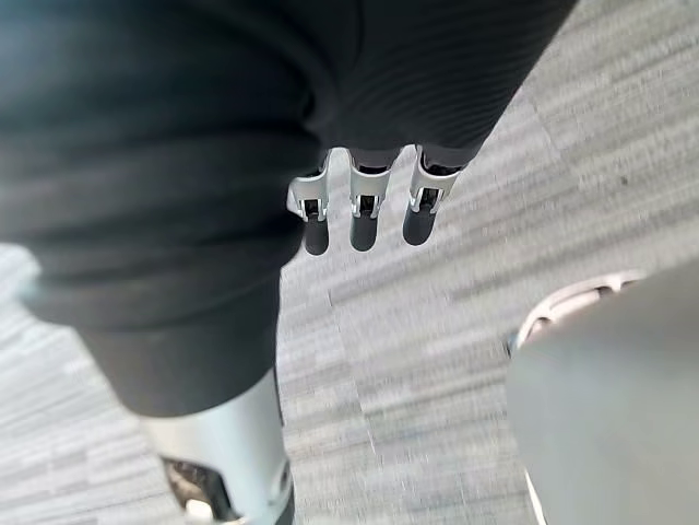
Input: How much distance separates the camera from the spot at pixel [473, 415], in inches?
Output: Approximately 20.3 in.
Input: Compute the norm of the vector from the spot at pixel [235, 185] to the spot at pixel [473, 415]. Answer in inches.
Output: Approximately 22.2 in.
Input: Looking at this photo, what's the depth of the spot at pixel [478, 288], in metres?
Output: Approximately 0.521 m.
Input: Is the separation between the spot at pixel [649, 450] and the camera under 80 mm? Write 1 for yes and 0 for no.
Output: 0
